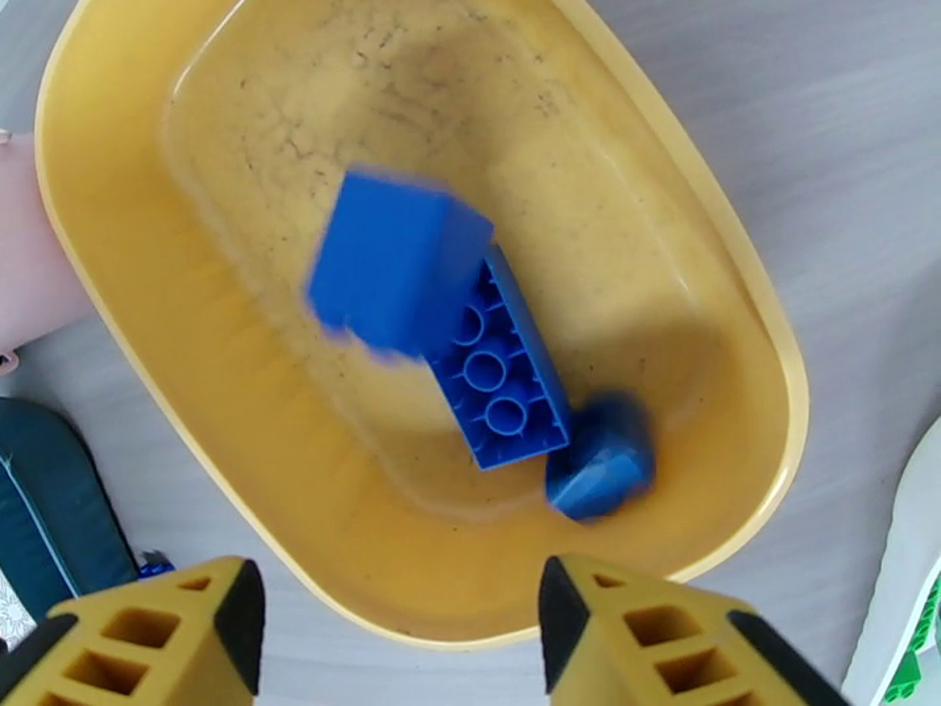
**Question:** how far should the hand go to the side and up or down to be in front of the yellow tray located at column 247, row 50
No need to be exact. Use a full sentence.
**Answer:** To line the gripper up with the yellow tray located at column 247, row 50, it should move 0.06 metres left and 0.09 metres up.

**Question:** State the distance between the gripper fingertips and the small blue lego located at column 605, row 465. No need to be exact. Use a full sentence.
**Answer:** The small blue lego located at column 605, row 465 sits 0.07 metres from the gripper's fingertips.

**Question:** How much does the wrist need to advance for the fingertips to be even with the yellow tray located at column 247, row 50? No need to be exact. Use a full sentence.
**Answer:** Measured along the approach axis, the fingertips are short of the yellow tray located at column 247, row 50 by 0.14 metres.

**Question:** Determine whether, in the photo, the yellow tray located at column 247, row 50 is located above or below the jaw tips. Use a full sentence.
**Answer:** In the photo, the yellow tray located at column 247, row 50 is above the jaw tips.

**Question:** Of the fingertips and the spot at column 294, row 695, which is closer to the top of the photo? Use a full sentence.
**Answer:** The fingertips are nearer the top of the photo than the spot at column 294, row 695.

